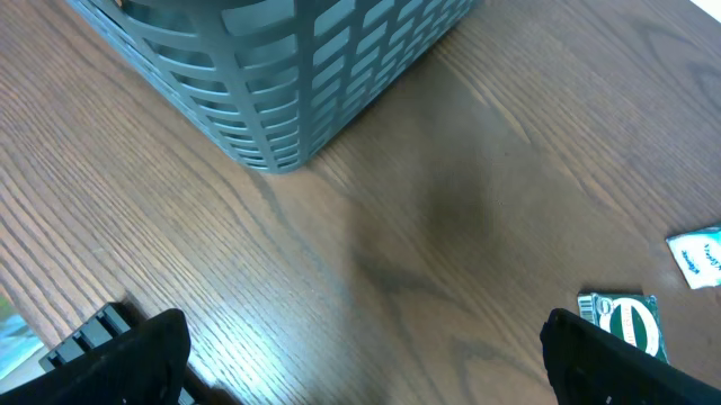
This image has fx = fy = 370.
### Estimate how much forward motion is left before the fingertips draw level with the mint packet at pixel (694, 246).
Along where the gripper points, the separation between its tips and the mint packet at pixel (694, 246) is 23.2 cm.

### L/R offset to the mint packet at pixel (694, 246) from the tips?
To be in line with the mint packet at pixel (694, 246), the fingertips should slide 32.7 cm to the right.

